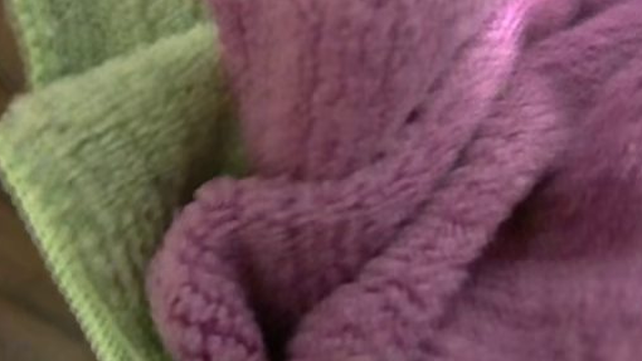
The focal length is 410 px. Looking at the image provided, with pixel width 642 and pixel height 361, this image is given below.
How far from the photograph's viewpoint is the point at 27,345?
0.270ft

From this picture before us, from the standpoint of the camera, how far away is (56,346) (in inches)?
3.42

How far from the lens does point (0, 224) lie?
0.070 metres

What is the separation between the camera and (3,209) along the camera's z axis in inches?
2.73

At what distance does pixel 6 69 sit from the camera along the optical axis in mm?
62

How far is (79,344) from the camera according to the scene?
3.57 inches
